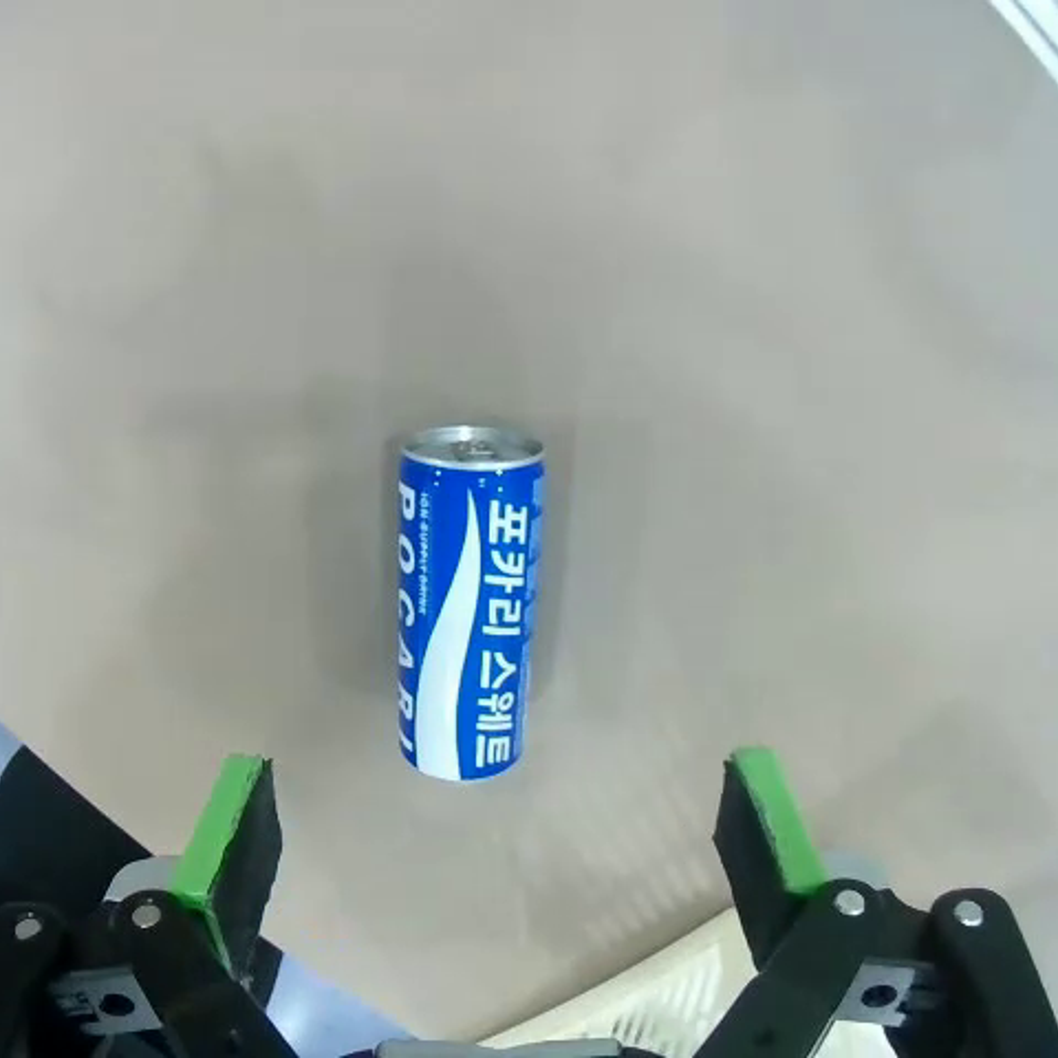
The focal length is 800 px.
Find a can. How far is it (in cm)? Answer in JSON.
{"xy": [474, 631], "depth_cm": 27.8}
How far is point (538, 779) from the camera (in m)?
0.360
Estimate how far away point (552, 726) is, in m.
0.349
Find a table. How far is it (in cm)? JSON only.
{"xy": [175, 331], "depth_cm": 31.1}
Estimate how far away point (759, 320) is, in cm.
27.1
